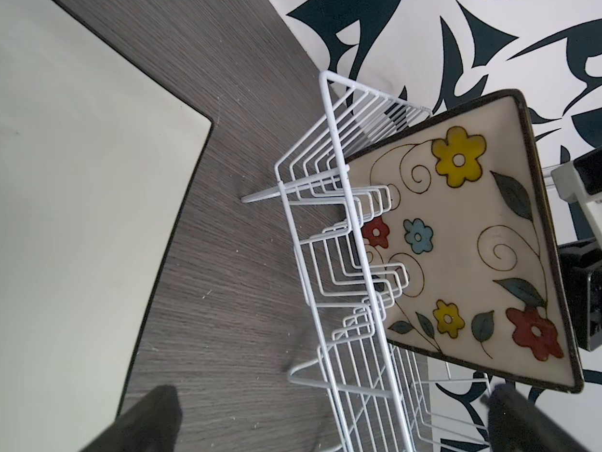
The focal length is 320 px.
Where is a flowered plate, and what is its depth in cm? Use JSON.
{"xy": [479, 312], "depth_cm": 28.7}
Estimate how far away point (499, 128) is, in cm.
23.5
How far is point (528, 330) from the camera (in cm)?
25.4
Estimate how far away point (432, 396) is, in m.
0.663
